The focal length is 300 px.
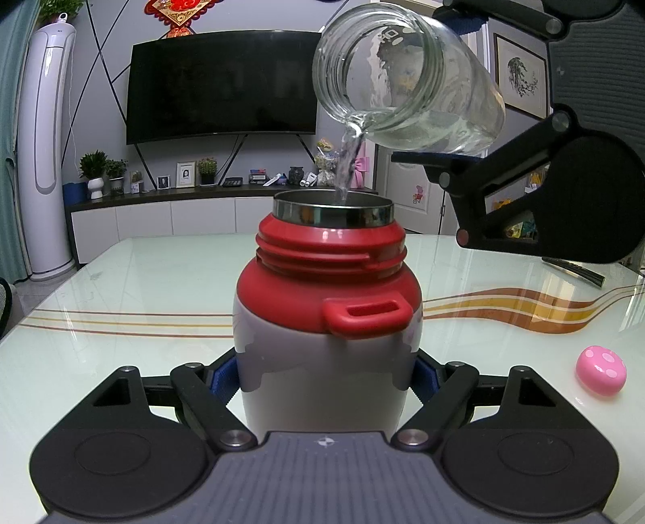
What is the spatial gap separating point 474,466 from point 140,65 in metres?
2.024

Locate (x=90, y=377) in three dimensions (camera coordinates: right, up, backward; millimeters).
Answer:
(-184, -78, -174)

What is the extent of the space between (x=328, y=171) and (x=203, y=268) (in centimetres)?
142.0

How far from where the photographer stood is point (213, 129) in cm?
145.8

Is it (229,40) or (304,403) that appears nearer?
(304,403)

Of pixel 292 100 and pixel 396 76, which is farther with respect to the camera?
pixel 292 100

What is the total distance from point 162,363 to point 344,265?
0.195m

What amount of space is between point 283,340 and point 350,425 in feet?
0.134

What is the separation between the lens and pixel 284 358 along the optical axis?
0.283 ft

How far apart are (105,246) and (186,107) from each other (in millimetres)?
927

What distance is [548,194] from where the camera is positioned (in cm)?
7.5

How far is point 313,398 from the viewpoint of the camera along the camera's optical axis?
0.294ft

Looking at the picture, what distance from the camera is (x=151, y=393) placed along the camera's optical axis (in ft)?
0.266

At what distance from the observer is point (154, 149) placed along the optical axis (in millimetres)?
1506

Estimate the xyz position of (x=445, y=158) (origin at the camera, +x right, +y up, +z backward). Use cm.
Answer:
(4.8, 4.8, -10.7)

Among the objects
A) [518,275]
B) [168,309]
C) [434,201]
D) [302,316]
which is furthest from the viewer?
[434,201]

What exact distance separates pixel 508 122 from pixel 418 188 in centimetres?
95.6

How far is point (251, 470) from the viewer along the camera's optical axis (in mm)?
48

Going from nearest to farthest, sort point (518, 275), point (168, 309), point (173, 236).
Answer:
point (168, 309), point (518, 275), point (173, 236)

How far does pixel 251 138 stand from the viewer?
62.92 inches

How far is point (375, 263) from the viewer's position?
8.5 cm

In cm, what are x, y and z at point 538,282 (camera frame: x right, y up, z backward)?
(34.9, -0.6, -40.2)

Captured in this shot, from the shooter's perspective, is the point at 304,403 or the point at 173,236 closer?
the point at 304,403
